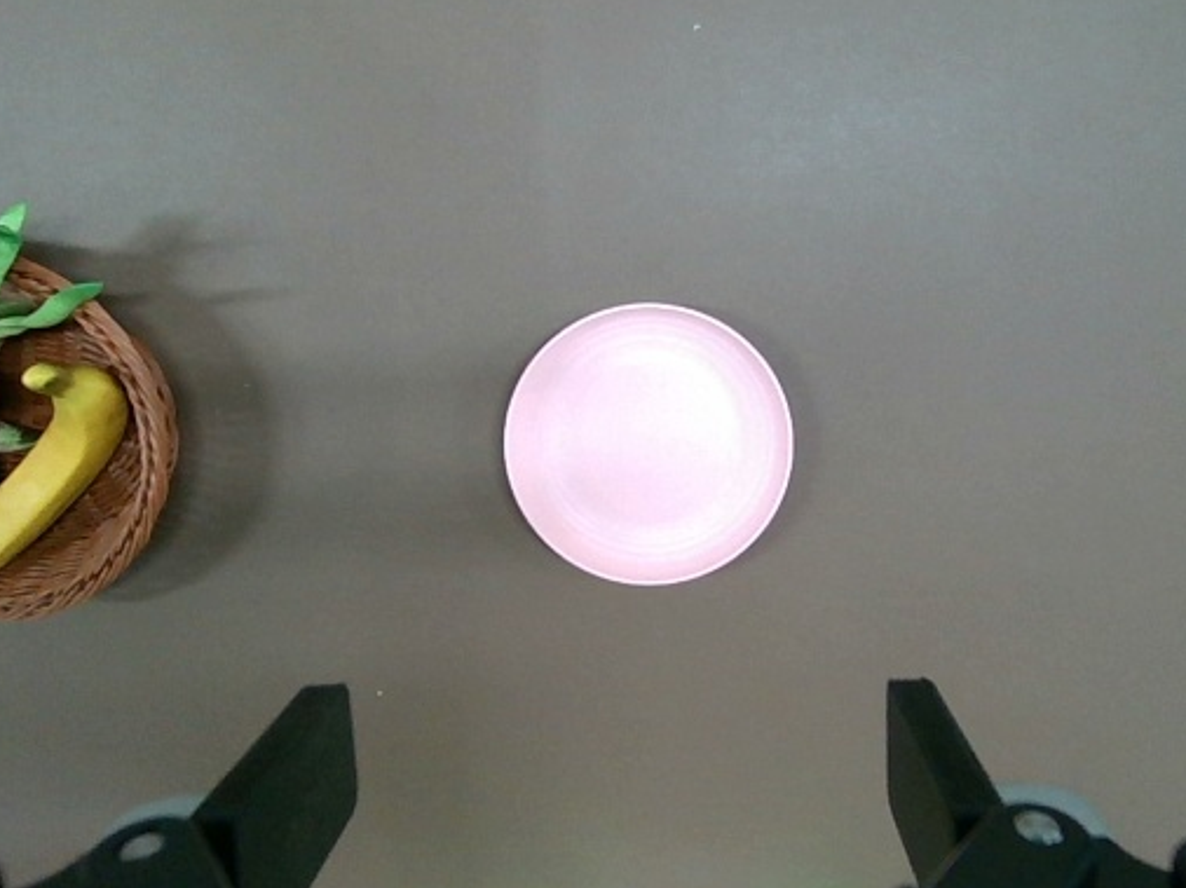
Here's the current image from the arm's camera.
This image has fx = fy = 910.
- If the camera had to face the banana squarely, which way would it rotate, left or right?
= left
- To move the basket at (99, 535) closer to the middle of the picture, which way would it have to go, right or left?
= right
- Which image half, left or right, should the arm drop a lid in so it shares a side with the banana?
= left
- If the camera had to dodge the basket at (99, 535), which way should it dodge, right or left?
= right
